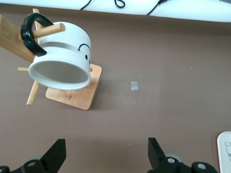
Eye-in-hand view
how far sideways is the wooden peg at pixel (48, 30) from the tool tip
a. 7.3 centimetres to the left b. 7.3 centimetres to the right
a
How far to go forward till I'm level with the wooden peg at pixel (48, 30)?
1.8 centimetres
